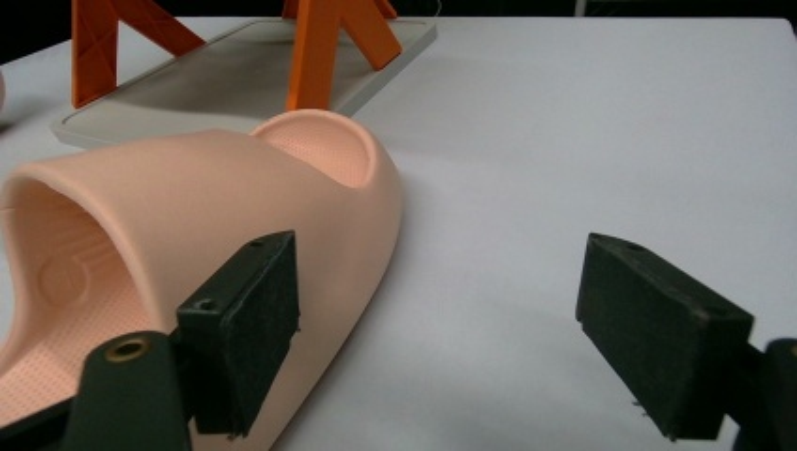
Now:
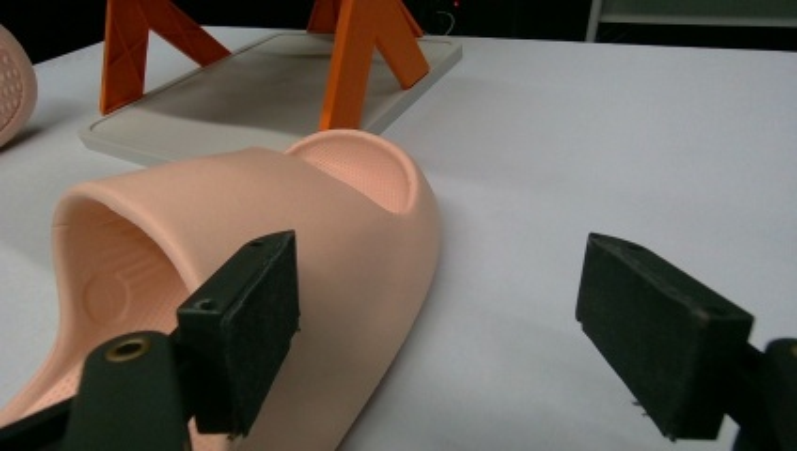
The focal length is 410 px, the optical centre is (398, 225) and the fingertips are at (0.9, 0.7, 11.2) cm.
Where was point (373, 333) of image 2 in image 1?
[327, 306]
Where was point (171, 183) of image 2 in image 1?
[117, 162]
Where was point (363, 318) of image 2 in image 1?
[316, 291]
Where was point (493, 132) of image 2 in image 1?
[464, 109]
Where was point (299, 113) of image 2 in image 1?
[273, 99]
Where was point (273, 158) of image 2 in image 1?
[228, 137]
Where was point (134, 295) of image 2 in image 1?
[94, 278]
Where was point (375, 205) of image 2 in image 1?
[332, 182]
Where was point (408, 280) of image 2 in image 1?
[365, 253]
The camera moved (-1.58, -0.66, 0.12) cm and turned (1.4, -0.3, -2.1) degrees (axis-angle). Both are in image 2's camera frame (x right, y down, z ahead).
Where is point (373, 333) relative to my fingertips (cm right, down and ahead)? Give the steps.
In image 1: (327, 306)
Lens distortion: small
Corrected for the turn = (327, 306) rotated by (-1.4, 0.3, 2.1) degrees = (326, 314)
Parallax in x = 326 - 373 = -47 px
Pixels from centre = 326 - 398 = -72 px
Depth = (focal length * move right - pixels from centre * move ahead) / parallax = (410 * (-1.58) - (-72) * 0.12) / (-47) = (-647.8 - (-8.64)) / (-47) = -639.16 / (-47) = 13.6 cm
Right of the camera = (x - centre x) * depth / focal length = (373 - 398) * 13.6 / 410 = -0.8 cm
Down from the camera = (y - centre y) * depth / focal length = (333 - 225) * 13.6 / 410 = 3.6 cm
From the fingertips = (right, down, depth) - fingertips = (-0.8, 3.6, 13.6) - (0.9, 0.7, 11.2) = (-1.7, 2.9, 2.4) cm
If I closed now, would that point be between the fingertips? no
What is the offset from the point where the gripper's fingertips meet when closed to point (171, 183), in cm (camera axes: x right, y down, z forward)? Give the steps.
In image 1: (117, 162)
Lens distortion: small
Corrected for the turn = (117, 162) rotated by (-1.4, 0.3, 2.1) degrees = (123, 162)
Parallax in x = 123 - 171 = -48 px
Pixels from centre = 123 - 398 = -275 px
Depth = (focal length * move right - pixels from centre * move ahead) / parallax = (410 * (-1.58) - (-275) * 0.12) / (-48) = (-647.8 - (-33)) / (-48) = -614.8 / (-48) = 12.8 cm
Right of the camera = (x - centre x) * depth / focal length = (171 - 398) * 12.8 / 410 = -7.1 cm
Down from the camera = (y - centre y) * depth / focal length = (183 - 225) * 12.8 / 410 = -1.3 cm
From the fingertips = (right, down, depth) - fingertips = (-7.1, -1.3, 12.8) - (0.9, 0.7, 11.2) = (-8.0, -2.0, 1.6) cm
If I closed now, would that point be between the fingertips? no
